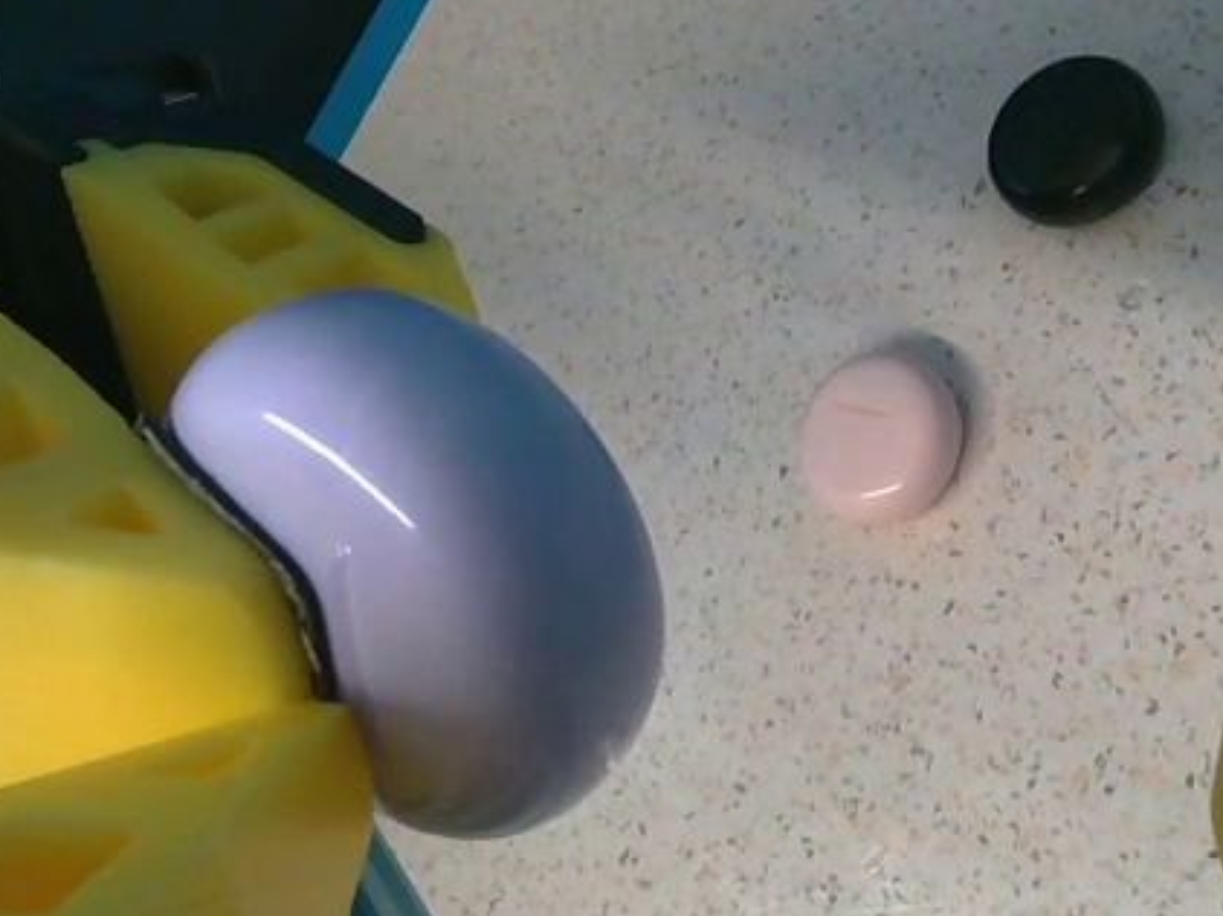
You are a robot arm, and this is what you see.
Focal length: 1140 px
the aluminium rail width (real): Not in the image
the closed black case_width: 1.8 inches
